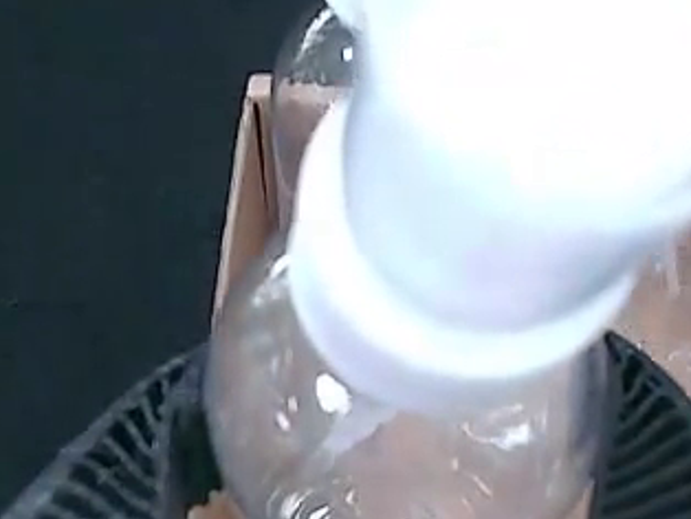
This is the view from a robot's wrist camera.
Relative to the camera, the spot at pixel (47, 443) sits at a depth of 218mm.
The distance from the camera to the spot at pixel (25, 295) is 238mm.
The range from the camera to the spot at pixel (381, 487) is 107mm.
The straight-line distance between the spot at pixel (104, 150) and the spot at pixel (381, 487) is 175mm.
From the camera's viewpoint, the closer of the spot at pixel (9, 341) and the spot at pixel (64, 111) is the spot at pixel (9, 341).
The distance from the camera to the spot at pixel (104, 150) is 261mm.
